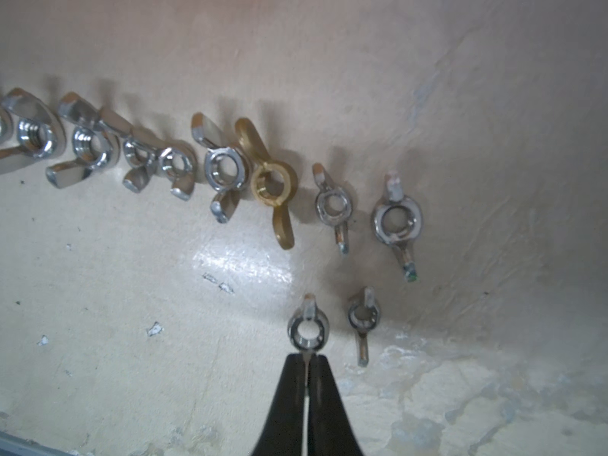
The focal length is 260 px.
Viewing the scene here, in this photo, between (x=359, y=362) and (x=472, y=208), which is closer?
(x=472, y=208)

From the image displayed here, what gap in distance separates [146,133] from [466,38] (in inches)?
5.32

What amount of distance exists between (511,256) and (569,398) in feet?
0.233

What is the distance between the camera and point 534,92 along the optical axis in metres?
0.096

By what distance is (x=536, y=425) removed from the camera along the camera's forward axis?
0.123 m

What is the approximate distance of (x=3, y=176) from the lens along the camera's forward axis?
0.472ft

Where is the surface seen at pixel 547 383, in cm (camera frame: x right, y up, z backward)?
(11.3, -6.7, -11.8)

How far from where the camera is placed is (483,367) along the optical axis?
12.2 centimetres

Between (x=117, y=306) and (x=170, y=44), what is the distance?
13.3cm

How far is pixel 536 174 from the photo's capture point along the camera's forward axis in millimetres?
101

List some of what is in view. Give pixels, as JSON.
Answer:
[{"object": "silver wing nut", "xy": [307, 333]}]

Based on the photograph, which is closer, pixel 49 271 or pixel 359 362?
pixel 359 362

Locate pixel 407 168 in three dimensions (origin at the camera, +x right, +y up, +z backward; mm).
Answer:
(44, 23, -108)

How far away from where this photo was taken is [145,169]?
0.397 ft

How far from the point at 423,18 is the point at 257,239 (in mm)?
109

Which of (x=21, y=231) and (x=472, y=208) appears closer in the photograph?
(x=472, y=208)

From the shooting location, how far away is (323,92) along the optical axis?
0.353 ft

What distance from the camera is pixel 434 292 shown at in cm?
11.8
